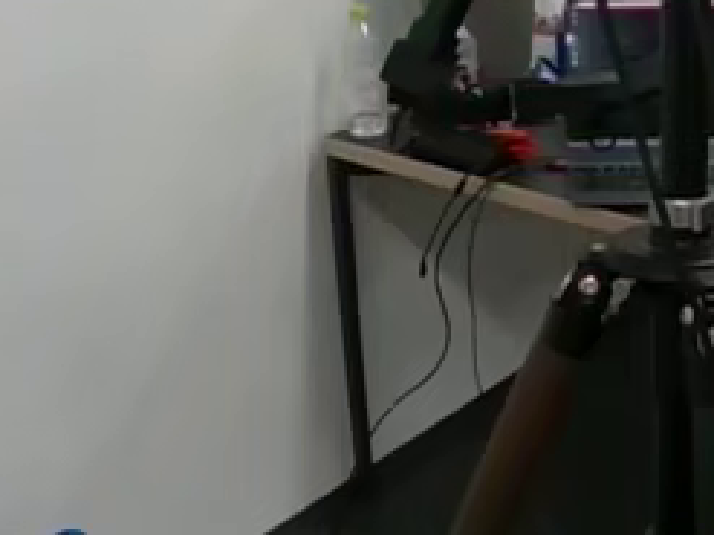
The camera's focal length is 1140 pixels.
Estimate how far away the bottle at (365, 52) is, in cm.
183.4
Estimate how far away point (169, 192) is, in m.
1.642
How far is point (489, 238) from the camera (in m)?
2.236
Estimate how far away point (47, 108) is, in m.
1.457
